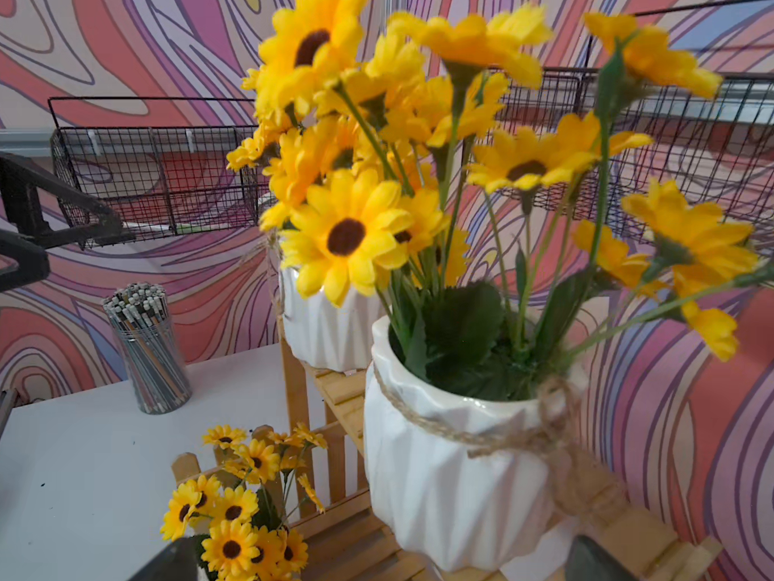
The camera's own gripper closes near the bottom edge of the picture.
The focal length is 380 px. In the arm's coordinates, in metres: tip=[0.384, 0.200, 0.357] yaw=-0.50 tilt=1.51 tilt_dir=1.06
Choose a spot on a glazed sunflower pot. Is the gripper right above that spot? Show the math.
Glazed sunflower pot: pixel (448, 483)
Where the gripper would land: below the picture
Error right in the picture ≈ 0.023 m
Error up in the picture ≈ 0.035 m
Picture right, in the arm's axes = (cos(yaw), sin(yaw)) = (cos(-0.50), sin(-0.50)) = (0.878, -0.479)
Picture up, in the arm's axes = (-sin(yaw), cos(yaw)) = (0.479, 0.878)
Move = error right * picture right + error up * picture up = 0.023 * (0.878, -0.479) + 0.035 * (0.479, 0.878) = (0.037, 0.020) m
Goal = tip + move = (0.384, 0.200) + (0.037, 0.020) = (0.421, 0.220) m
Distance to move = sqrt(0.037^2 + 0.020^2) = 0.042 m
Lined up (within 0.02 m)? 0.042 >= 0.02, so no
